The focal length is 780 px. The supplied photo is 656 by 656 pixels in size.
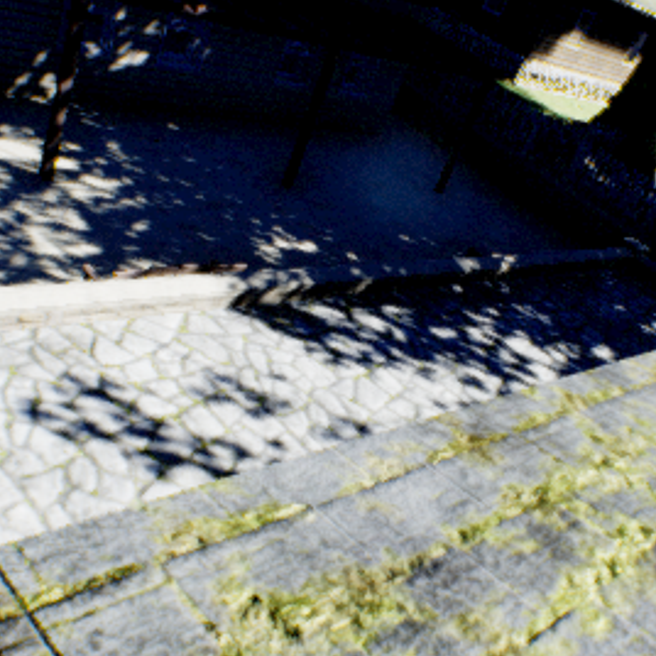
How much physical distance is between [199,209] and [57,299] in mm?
6058

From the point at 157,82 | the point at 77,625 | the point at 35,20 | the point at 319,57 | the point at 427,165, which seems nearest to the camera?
the point at 77,625

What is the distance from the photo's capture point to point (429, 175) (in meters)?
19.9

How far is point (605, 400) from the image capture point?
12.7ft

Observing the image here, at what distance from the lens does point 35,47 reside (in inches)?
570

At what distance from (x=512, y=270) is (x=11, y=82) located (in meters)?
9.55

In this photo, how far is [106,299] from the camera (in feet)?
26.5

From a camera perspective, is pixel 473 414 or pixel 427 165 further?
pixel 427 165

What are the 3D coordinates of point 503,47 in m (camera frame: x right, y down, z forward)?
(7.12, -11.28, 30.77)

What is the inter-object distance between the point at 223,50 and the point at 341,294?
8.63 metres

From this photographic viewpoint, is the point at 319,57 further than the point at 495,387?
Yes

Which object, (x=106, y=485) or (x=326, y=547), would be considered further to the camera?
(x=106, y=485)

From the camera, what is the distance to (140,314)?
27.8ft

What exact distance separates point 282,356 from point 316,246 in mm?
5471

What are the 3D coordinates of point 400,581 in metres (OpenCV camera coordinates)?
(0.22, 0.74, 2.29)

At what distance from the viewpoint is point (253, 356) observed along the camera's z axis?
8613 millimetres

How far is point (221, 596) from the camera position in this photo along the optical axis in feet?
6.89

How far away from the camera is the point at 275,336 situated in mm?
9092

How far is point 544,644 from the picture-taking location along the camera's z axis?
2154 mm

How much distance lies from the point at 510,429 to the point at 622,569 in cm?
89

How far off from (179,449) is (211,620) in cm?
513

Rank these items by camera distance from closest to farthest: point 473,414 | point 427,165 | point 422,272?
point 473,414 → point 422,272 → point 427,165

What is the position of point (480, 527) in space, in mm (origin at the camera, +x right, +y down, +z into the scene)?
(526, 673, 2619)
